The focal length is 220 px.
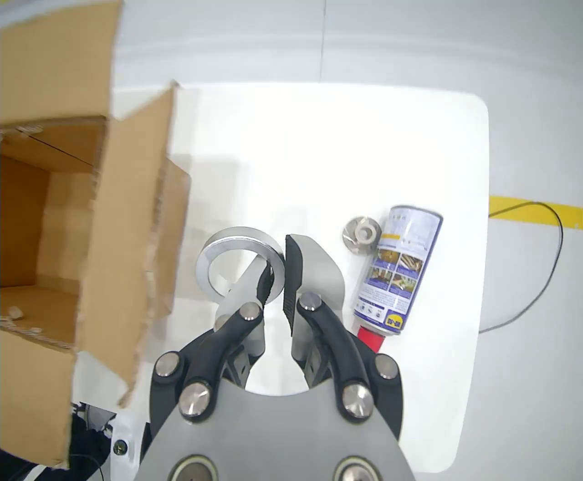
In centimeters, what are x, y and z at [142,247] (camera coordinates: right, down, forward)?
(-9.9, 0.4, 15.2)

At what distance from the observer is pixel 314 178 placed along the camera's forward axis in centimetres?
34.0

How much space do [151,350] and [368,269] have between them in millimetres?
370

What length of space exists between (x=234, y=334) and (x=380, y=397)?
49 millimetres

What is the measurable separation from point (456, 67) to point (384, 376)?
4.667 feet

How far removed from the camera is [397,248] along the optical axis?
26.9 cm

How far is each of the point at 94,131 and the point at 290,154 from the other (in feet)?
0.813

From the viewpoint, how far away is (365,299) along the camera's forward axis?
282 millimetres

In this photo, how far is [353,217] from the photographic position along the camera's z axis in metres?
0.331

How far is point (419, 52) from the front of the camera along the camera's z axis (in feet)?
3.062

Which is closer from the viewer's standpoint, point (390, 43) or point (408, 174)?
point (408, 174)

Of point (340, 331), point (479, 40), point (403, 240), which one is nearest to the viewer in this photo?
point (340, 331)

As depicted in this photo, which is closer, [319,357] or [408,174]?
[319,357]

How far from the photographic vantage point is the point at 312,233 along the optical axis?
13.30 inches

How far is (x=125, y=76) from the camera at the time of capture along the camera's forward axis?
1078 millimetres

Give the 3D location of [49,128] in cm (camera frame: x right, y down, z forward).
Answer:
(-26.5, -13.0, 22.5)

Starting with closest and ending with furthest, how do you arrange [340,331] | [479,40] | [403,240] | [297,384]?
1. [340,331]
2. [403,240]
3. [297,384]
4. [479,40]

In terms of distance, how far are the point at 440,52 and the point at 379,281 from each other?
51.11 inches

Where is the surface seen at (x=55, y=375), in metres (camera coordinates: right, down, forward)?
(-0.227, 0.131, 0.201)

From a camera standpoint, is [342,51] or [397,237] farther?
[342,51]

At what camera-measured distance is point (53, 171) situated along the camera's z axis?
1.250ft

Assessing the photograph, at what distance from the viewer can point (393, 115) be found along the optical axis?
32.8cm

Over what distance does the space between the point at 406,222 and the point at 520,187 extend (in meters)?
1.068
